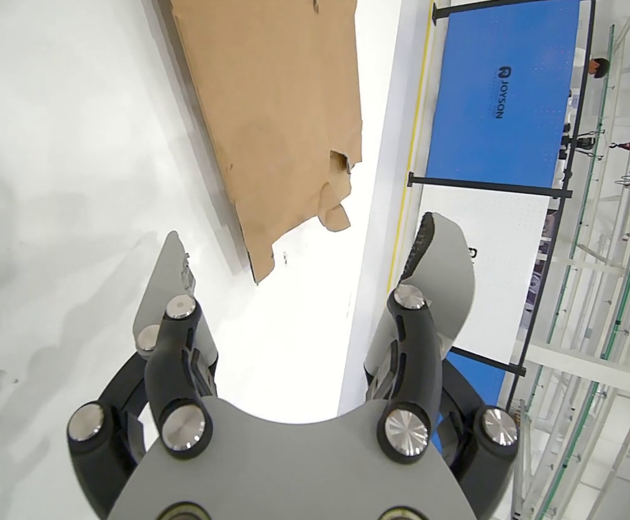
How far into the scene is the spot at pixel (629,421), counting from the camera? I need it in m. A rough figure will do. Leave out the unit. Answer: 3.6
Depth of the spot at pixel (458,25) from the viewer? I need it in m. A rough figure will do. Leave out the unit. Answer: 2.2
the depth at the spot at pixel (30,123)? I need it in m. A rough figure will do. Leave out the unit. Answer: 0.1
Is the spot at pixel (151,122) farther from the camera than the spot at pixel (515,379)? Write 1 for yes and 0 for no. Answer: 0
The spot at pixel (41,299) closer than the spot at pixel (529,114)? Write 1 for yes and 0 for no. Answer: 1
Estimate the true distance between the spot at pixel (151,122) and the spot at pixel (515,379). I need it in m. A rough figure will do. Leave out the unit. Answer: 3.1
